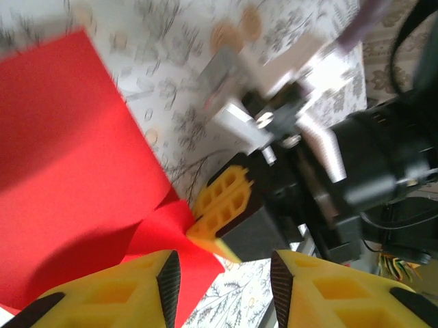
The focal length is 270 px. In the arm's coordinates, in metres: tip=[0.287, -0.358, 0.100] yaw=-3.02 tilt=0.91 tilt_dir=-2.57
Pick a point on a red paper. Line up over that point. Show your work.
Red paper: pixel (68, 170)
Spot straight below the gripper: (114, 218)
Offset right in the picture ≈ -0.022 m
Offset up in the picture ≈ 0.030 m
Picture right, in the arm's axes = (cos(yaw), sin(yaw)) = (cos(-3.02), sin(-3.02)) = (-0.993, -0.121)
Picture up, in the arm's axes = (-sin(yaw), cos(yaw)) = (0.121, -0.993)
Move = offset right × picture right + offset up × picture up = -0.022 × (-0.993, -0.121) + 0.030 × (0.121, -0.993) = (0.025, -0.027) m
Goal = tip + move = (0.287, -0.358) + (0.025, -0.027) = (0.312, -0.385) m
Distance to move = √(0.025² + (-0.027)²) = 0.037 m
Lined up to begin with (within 0.02 m)? 0.037 ≥ 0.02, so no
